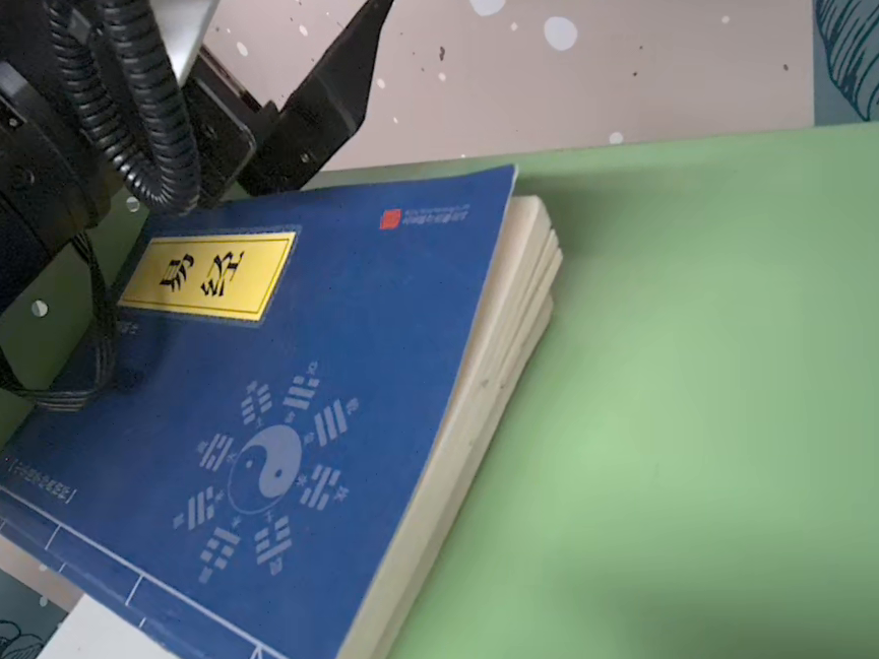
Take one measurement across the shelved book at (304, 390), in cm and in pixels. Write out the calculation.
True size ≈ 13.7 cm
Edges: (147, 634), (443, 178)
Size in pixels = √((443 - 147)² + (634 - 178)²) = 544 px
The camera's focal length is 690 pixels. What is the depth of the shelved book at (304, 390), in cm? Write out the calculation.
Depth = focal length · true size / size in pixels = 690 · 13.7 / 544 = 17.4 cm
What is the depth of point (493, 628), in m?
0.150
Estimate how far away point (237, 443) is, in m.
0.191
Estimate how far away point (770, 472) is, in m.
0.142
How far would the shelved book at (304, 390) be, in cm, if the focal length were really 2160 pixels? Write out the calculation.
Depth = focal length · true size / size in pixels = 2160 · 13.7 / 544 = 54.4 cm
